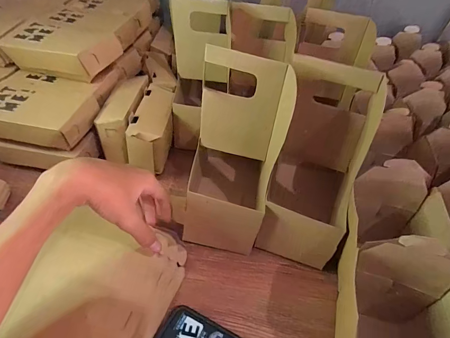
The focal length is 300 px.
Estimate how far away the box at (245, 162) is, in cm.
39.6
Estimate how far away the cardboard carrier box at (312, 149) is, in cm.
38.2
